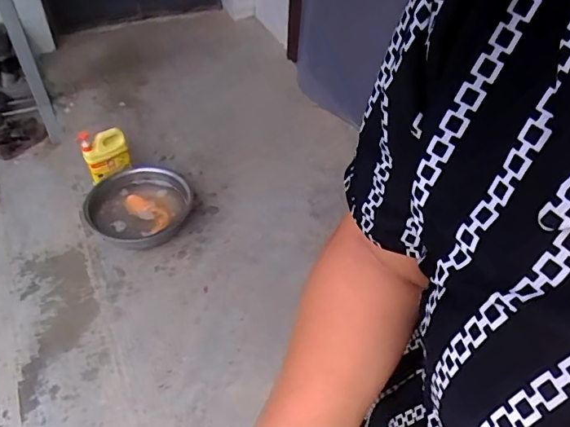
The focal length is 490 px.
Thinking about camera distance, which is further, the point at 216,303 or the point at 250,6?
the point at 250,6

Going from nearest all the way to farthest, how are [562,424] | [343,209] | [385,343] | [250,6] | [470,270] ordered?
[562,424] → [470,270] → [385,343] → [343,209] → [250,6]

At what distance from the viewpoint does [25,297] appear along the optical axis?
170.3cm

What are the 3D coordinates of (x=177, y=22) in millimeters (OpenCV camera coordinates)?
(-480, -854, 2176)

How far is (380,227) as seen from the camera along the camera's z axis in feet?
0.993

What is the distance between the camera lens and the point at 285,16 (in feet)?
7.972

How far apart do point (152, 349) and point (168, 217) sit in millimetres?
446

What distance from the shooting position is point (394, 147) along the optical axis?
10.16 inches

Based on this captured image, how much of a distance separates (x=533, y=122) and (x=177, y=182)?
1.644 meters

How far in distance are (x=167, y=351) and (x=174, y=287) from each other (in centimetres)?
21.0

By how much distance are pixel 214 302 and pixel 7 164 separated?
1.334 meters

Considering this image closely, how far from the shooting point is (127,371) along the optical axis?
49.83 inches

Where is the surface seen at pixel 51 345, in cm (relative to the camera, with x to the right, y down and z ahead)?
(-73.3, 41.4, 153.7)

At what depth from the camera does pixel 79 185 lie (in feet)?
5.913

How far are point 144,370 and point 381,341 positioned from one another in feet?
3.539

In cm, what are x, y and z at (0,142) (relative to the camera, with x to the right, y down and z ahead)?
(-124.6, -31.2, 214.6)

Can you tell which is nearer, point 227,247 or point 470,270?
point 470,270

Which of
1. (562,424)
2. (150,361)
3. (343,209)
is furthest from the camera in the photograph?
(343,209)

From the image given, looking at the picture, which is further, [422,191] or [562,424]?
[422,191]

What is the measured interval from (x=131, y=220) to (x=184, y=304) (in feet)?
1.113

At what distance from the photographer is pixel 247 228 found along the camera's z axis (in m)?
1.585

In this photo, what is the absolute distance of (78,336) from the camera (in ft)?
5.208

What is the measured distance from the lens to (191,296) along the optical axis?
1.446 m
